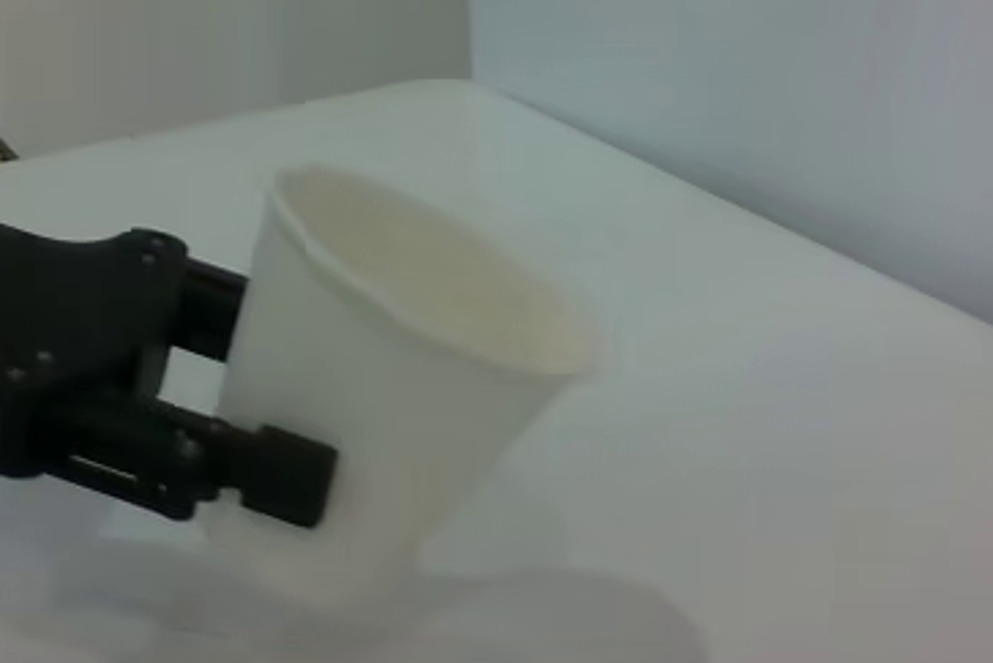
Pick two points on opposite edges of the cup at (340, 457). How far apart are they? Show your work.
Physical size ≈ 9.4 cm
Edge pixels: (274, 590), (458, 222)
Apparent size = √((458 - 274)² + (590 - 222)²) = 411 px
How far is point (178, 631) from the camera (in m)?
0.420
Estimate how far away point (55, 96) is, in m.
1.924
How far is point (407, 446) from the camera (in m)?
0.342
